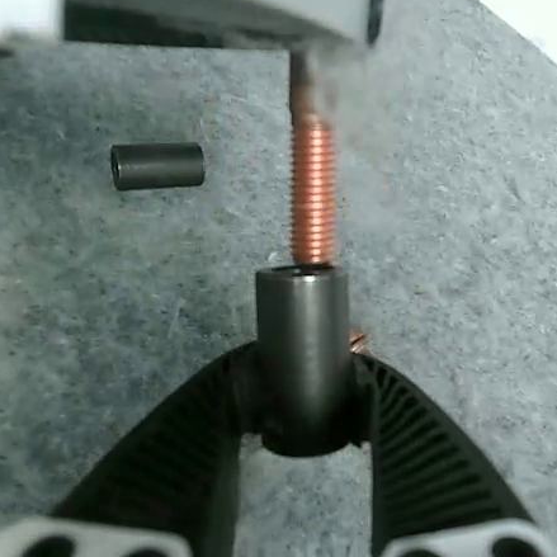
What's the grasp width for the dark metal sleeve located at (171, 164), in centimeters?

1.7 cm

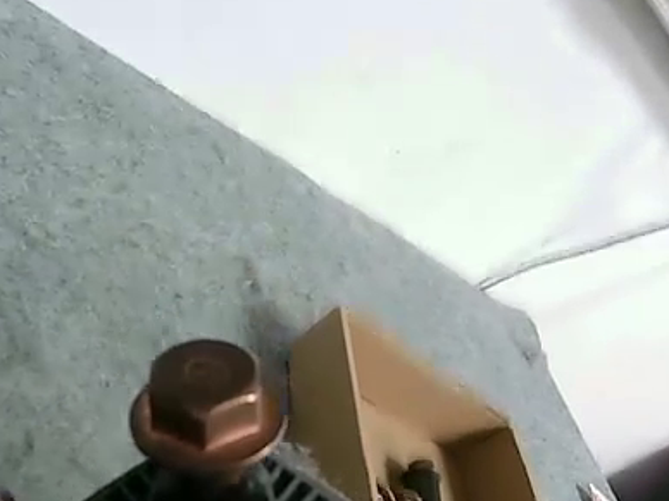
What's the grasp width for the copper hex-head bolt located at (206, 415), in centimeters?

1.9 cm

